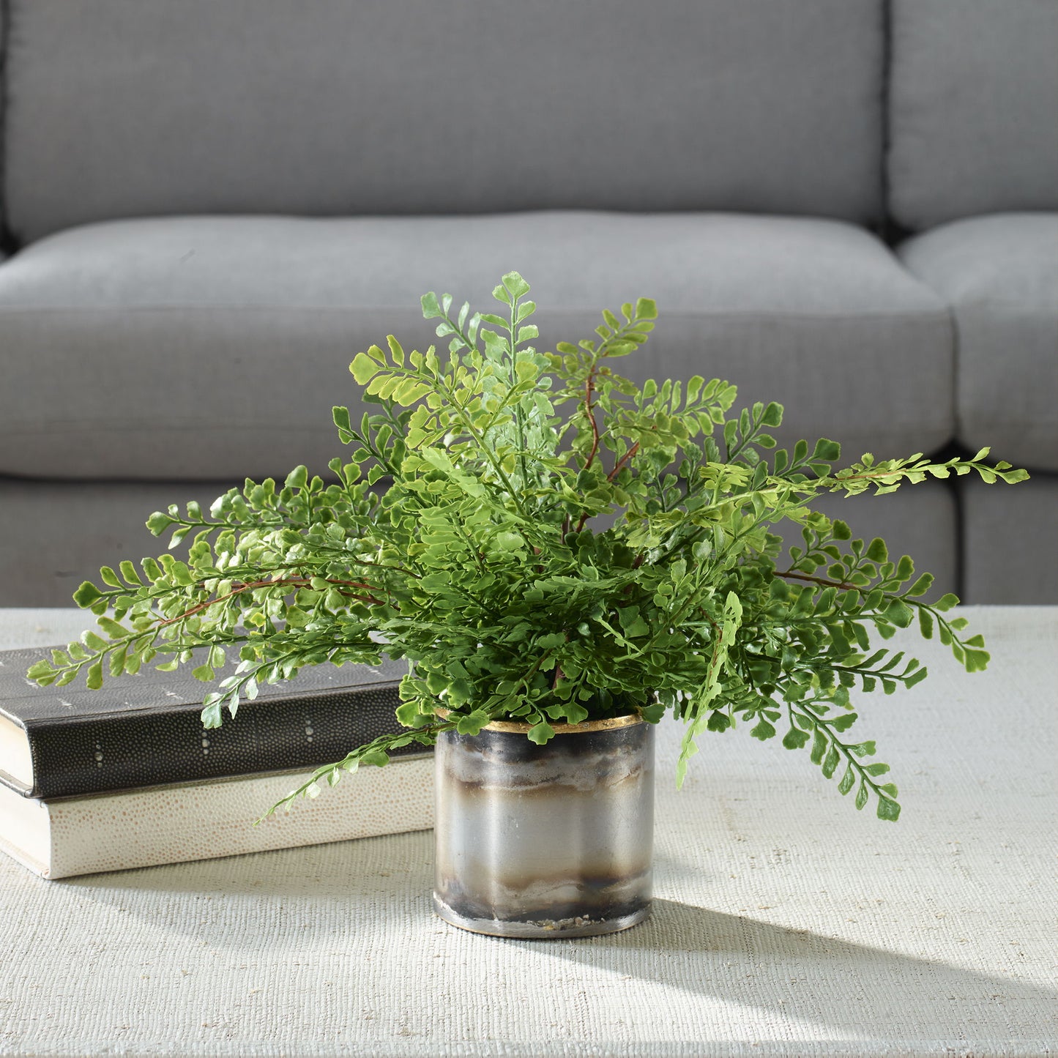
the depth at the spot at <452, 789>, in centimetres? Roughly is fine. 114 centimetres
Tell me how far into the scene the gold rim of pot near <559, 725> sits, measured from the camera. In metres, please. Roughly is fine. 1.11 metres
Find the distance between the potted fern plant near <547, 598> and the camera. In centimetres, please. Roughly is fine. 108 centimetres
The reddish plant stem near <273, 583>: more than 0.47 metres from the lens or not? yes
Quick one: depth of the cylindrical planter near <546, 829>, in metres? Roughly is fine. 1.12 metres
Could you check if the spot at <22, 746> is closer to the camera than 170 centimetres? yes
